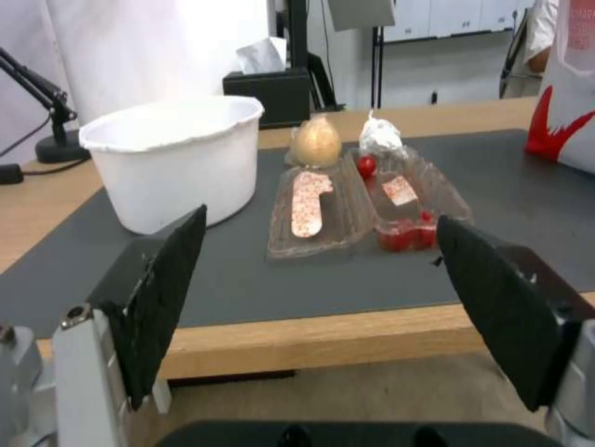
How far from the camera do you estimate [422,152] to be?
53.1 cm

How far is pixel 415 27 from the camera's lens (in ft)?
8.39

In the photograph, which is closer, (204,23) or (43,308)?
(43,308)

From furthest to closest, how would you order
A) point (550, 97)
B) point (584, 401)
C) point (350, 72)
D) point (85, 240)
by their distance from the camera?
1. point (350, 72)
2. point (550, 97)
3. point (85, 240)
4. point (584, 401)

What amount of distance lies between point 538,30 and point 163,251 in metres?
2.26

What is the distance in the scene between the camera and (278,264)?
0.32m

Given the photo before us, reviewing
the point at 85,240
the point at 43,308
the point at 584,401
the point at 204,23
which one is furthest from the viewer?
the point at 204,23

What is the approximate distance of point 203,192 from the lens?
0.36 m

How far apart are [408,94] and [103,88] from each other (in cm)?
275.3

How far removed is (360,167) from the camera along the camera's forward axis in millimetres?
451

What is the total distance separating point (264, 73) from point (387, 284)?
21.87 inches

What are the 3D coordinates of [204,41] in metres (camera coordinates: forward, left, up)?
(0.780, 0.238, 0.360)

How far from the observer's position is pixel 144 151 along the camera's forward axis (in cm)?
31.3

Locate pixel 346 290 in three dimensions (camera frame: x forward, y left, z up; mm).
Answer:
(277, -47, -45)

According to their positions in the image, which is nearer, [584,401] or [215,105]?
[584,401]

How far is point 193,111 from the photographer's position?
504mm

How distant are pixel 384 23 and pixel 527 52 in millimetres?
850

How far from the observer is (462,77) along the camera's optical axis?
2880 mm

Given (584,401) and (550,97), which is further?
(550,97)

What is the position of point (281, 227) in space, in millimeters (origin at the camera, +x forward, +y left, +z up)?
(365, 17, -2)

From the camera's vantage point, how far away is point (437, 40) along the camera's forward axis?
2.65 meters

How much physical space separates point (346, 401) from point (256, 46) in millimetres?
946

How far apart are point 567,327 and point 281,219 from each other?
323 millimetres
